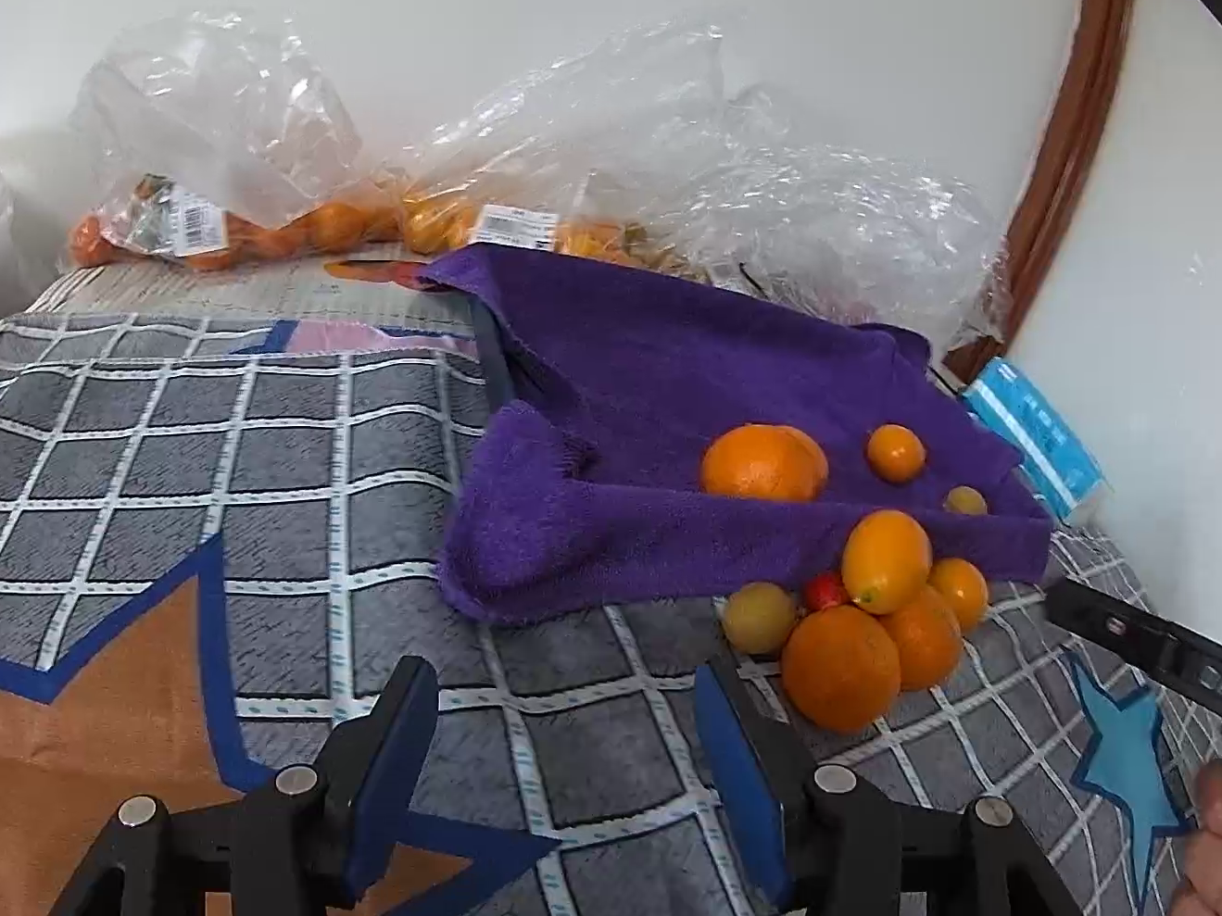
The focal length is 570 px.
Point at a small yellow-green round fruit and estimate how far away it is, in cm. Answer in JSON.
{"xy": [760, 618], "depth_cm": 16.8}
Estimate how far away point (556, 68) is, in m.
0.299
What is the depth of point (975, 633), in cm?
21.7
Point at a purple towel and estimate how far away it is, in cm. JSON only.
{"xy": [585, 505], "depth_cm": 15.1}
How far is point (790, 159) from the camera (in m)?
0.339
